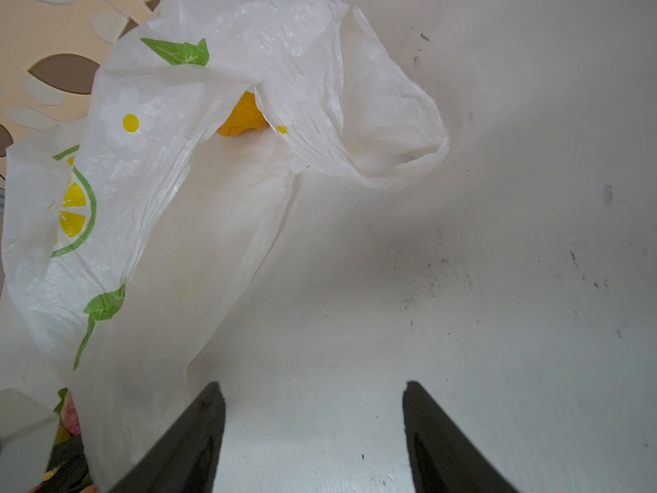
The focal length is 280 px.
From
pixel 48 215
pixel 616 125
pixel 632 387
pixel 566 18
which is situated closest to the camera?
pixel 632 387

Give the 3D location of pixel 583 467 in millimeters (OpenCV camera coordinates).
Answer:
(140, 114, 164)

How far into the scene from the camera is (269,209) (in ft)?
0.97

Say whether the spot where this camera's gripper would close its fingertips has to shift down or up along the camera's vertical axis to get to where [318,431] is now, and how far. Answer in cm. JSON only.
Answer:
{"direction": "down", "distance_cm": 9.1}

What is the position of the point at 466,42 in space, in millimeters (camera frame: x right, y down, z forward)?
(121, -169, 248)

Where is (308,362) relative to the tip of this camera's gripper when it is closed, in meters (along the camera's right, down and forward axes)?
(-0.011, 0.046, 0.146)

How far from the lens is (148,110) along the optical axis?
0.19 meters

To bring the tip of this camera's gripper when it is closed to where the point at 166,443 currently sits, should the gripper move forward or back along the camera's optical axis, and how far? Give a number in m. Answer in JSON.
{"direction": "back", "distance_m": 0.030}

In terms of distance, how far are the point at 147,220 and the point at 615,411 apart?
0.31m

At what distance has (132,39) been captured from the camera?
0.21m

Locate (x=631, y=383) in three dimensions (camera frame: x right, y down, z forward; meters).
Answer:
(0.166, 0.071, 0.164)

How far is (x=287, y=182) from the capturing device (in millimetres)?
293

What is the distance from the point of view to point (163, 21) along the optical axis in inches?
8.03

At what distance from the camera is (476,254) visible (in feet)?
0.68

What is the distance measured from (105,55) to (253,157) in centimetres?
34.5

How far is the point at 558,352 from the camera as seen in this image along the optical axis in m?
0.18

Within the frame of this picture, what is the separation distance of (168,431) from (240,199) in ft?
0.89

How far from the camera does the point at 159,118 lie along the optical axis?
0.19 meters

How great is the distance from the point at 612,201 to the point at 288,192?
0.25m

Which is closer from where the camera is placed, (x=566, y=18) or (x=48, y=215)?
(x=566, y=18)

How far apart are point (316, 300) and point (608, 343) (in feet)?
0.62

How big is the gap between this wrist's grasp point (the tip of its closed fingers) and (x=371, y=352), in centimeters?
13.6

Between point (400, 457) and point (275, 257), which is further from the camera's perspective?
point (275, 257)

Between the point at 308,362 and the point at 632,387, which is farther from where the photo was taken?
the point at 308,362

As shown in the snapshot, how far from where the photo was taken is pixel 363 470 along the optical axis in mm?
206

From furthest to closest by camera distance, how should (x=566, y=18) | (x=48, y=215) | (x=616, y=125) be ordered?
(x=48, y=215), (x=566, y=18), (x=616, y=125)

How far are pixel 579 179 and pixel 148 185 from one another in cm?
29.7
